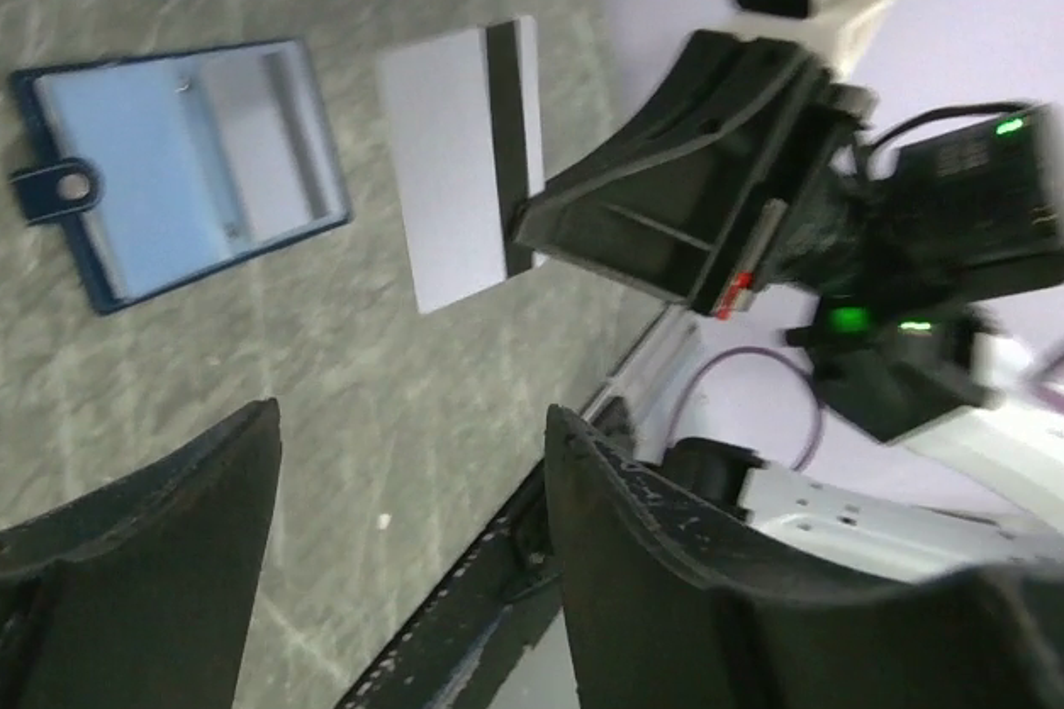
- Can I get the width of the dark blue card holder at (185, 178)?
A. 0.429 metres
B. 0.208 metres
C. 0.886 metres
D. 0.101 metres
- D
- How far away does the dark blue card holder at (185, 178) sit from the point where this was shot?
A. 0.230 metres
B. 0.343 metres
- B
